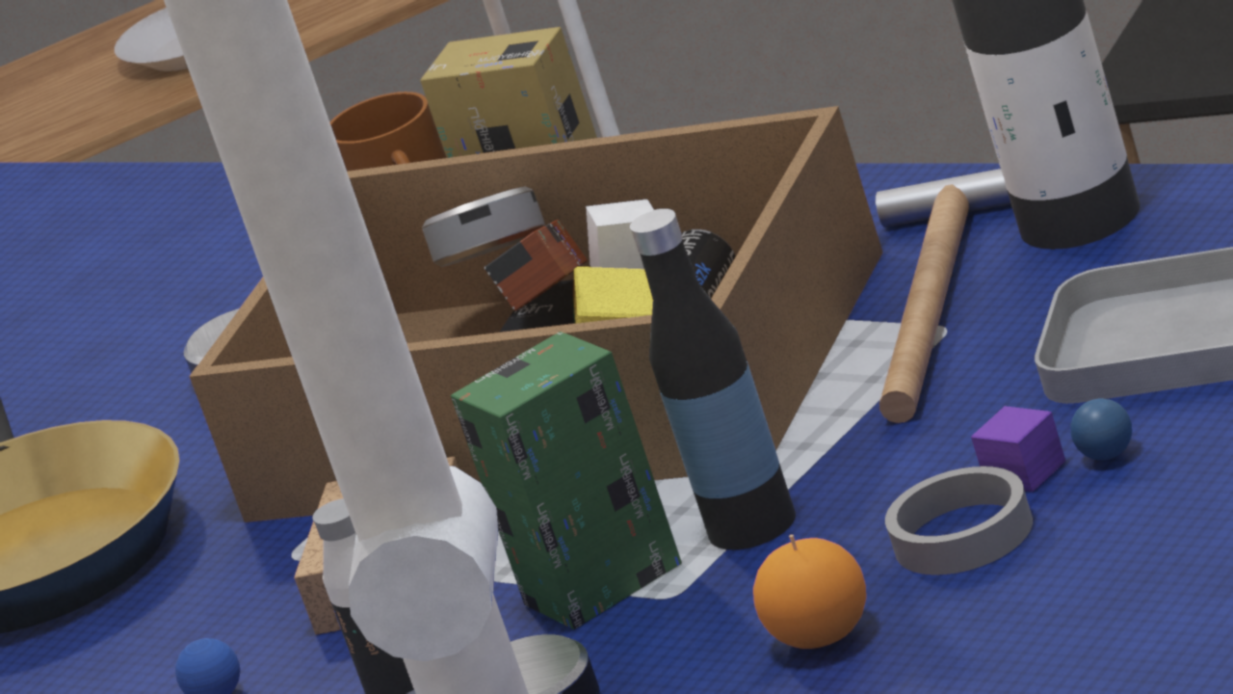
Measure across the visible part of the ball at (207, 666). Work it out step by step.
Physical size: about 4.1 cm
Endpoints: (176, 666), (239, 666)
Apparent size = 239 - 176 = 63 px
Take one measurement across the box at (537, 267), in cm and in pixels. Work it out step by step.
Physical size: about 3.7 cm
Endpoints: (520, 242), (551, 286)
Apparent size = sqrt((551 - 520)^2 + (286 - 242)^2) = 54 px
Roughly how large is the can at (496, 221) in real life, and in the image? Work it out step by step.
Physical size: about 8.5 cm
Endpoints: (427, 245), (539, 207)
Apparent size = sqrt((539 - 427)^2 + (245 - 207)^2) = 118 px
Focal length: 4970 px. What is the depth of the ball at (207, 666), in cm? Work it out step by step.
Distance = focal length * physical size / apparent size = 4970 * 4.1 / 63 = 323.4 cm
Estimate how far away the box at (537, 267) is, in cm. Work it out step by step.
Distance = focal length * physical size / apparent size = 4970 * 3.7 / 54 = 340.5 cm
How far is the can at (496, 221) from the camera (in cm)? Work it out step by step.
Distance = focal length * physical size / apparent size = 4970 * 8.5 / 118 = 358.0 cm
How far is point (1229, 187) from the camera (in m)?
3.515
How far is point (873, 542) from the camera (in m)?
3.212
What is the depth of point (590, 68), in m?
4.736
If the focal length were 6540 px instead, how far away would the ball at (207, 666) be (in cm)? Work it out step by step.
Distance = focal length * physical size / apparent size = 6540 * 4.1 / 63 = 425.6 cm
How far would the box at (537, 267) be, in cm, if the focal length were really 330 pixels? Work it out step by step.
Distance = focal length * physical size / apparent size = 330 * 3.7 / 54 = 22.6 cm
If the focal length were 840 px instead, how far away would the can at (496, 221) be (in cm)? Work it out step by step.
Distance = focal length * physical size / apparent size = 840 * 8.5 / 118 = 60.5 cm
